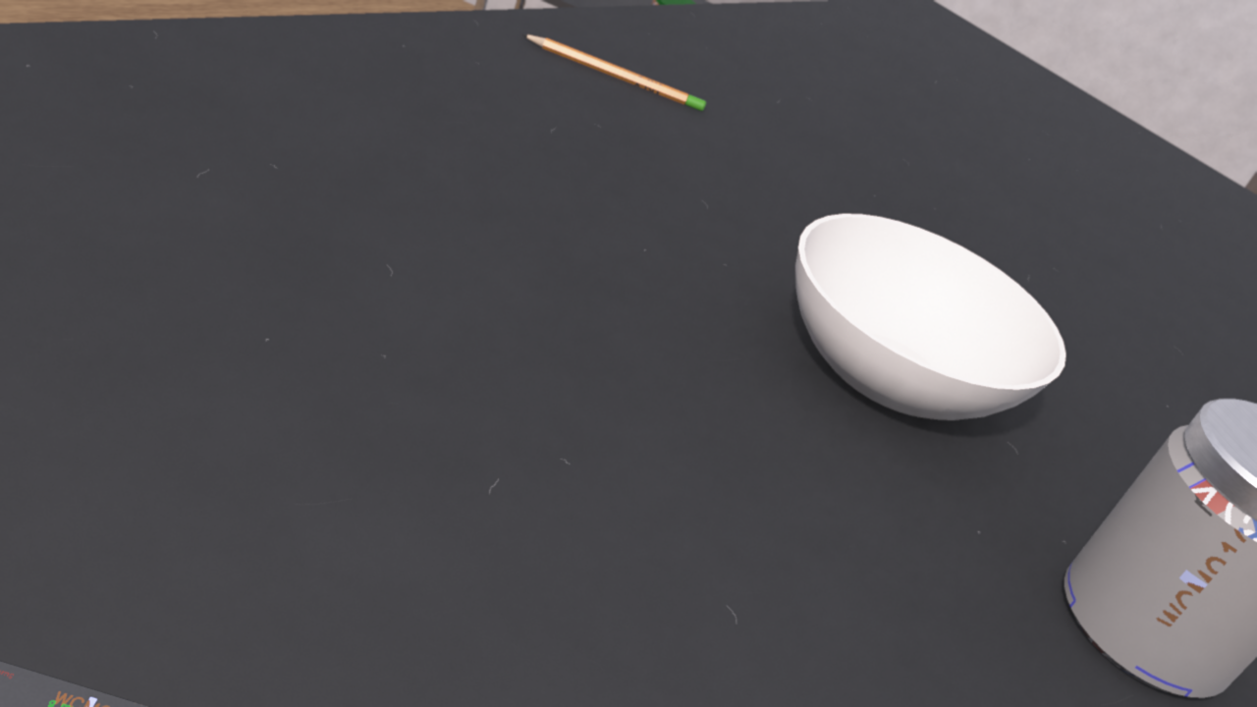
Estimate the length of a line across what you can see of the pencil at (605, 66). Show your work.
True size ≈ 14.1 cm
Edge pixels: (523, 34), (704, 106)
Apparent size = √((704 − 523)² + (106 − 34)²) = 195 px
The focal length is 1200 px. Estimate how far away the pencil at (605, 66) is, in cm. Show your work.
Distance = focal length × true size / apparent size = 1200 × 14.1 / 195 = 86.8 cm
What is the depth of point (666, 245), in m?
0.70
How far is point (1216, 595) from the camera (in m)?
0.49
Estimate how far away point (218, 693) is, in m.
0.38
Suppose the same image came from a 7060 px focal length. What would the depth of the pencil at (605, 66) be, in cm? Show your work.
Distance = focal length × true size / apparent size = 7060 × 14.1 / 195 = 510.5 cm
